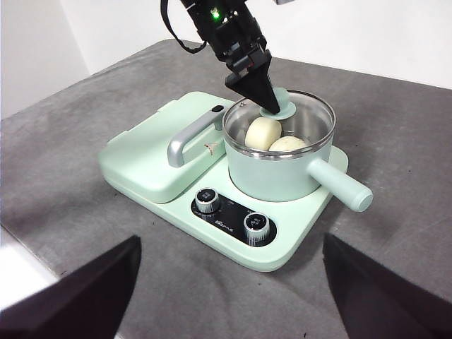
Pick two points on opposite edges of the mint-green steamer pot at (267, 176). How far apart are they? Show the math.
Real size ≈ 16.0 cm
Edges: (292, 200), (305, 93)
Apparent size = √((305 − 292)² + (200 − 93)²) = 108 px
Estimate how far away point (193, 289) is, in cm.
42.6
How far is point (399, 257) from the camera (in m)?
0.432
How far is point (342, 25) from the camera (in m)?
0.780
